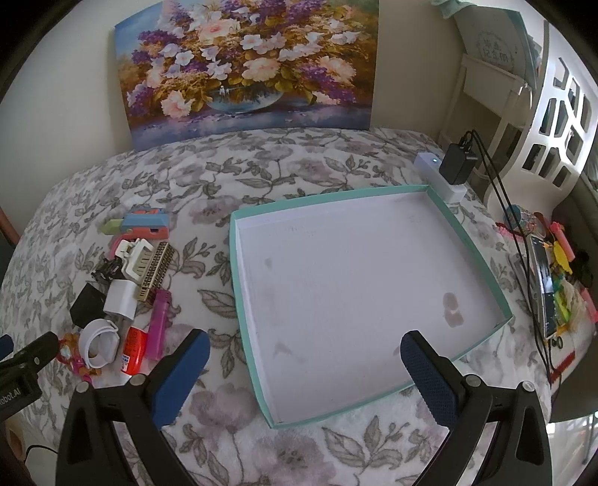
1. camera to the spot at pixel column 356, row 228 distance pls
282 mm
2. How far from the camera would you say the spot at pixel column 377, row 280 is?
243 mm
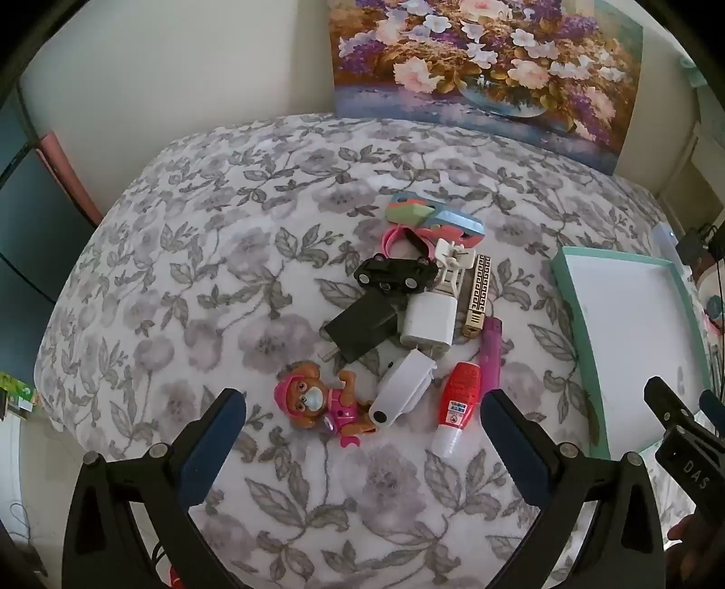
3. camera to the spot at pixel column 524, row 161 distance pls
351 mm
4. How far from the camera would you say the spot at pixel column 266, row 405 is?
218 mm
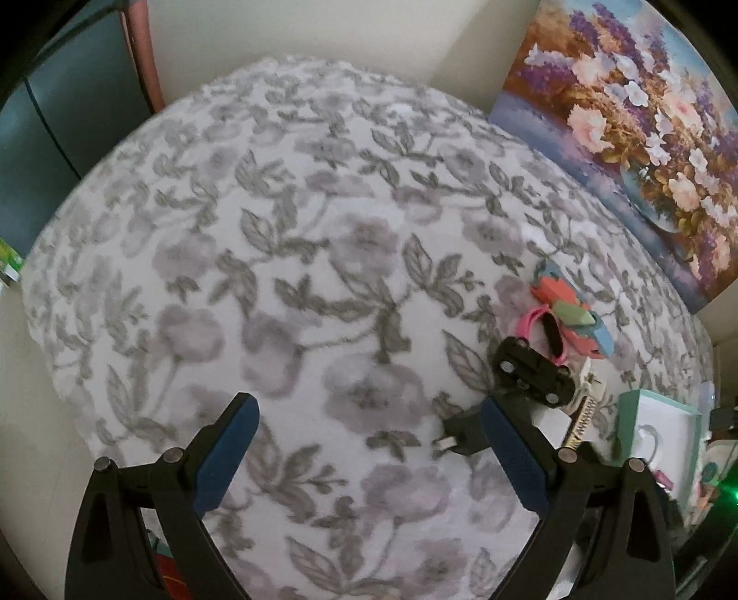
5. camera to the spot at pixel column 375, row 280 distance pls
226 mm
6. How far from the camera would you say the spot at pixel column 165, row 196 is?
239 mm
